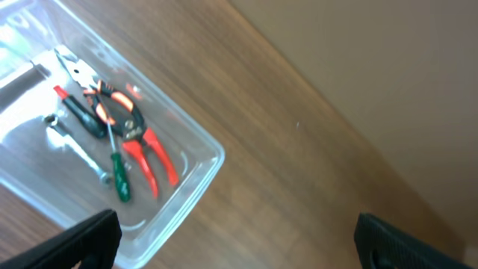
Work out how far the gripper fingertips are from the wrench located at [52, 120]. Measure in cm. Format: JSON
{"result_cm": 37.0}

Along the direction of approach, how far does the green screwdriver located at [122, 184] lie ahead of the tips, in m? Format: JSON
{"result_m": 0.214}

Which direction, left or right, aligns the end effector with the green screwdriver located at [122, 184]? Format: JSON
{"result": "left"}

